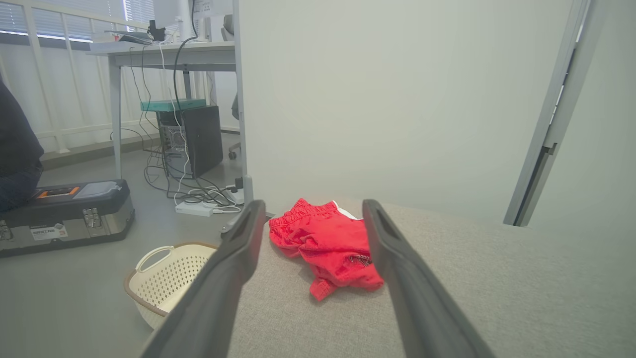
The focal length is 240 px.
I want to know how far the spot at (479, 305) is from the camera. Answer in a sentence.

The spot at (479, 305) sits 27.7 centimeters from the camera.

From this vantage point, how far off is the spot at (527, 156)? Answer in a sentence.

The picture puts the spot at (527, 156) at a depth of 68.6 centimeters.

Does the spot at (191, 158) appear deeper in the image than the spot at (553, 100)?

yep

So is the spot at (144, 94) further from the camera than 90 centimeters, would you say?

yep

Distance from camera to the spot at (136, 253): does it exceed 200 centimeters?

nope

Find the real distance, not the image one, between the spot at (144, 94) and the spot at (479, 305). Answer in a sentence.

The vector from the spot at (144, 94) to the spot at (479, 305) has a length of 287.6 centimeters.

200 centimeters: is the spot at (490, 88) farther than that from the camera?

nope

